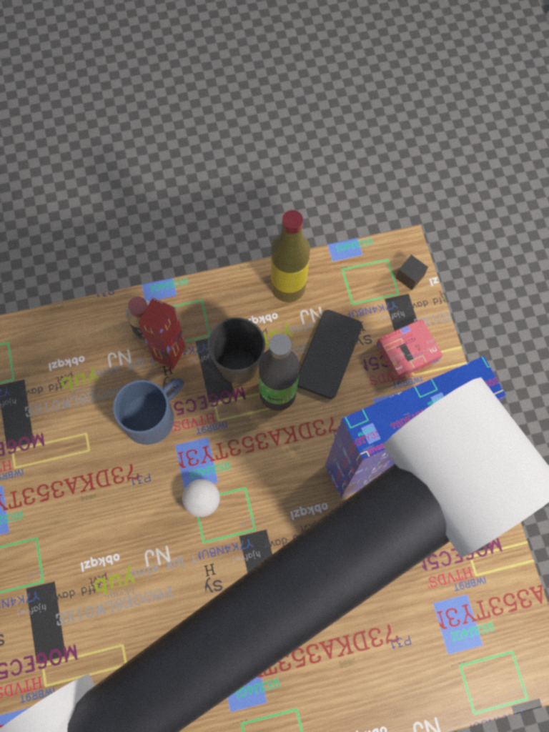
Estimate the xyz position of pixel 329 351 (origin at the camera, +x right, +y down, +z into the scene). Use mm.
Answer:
(91, -24, 1289)

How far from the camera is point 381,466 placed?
3.526 ft

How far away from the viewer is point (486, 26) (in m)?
2.433

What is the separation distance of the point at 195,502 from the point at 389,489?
2.130 ft

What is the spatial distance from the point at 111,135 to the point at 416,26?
3.283 ft

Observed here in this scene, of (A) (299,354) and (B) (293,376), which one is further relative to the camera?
(A) (299,354)

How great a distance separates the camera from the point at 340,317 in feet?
4.292

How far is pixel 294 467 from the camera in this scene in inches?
48.65

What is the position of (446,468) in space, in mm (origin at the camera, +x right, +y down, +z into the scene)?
(116, 69, 530)

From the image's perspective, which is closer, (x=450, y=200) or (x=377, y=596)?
(x=377, y=596)

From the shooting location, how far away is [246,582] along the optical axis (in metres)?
0.592

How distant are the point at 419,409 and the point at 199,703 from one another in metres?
0.481

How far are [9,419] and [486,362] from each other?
747 millimetres

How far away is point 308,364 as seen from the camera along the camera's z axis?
1281 mm

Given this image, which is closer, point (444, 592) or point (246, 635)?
point (246, 635)

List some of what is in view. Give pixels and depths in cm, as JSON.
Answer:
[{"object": "bottle", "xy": [289, 259], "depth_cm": 118.3}, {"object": "mug", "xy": [146, 410], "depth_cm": 125.8}]

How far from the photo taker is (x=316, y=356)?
1286mm

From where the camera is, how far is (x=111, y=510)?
3.975 feet
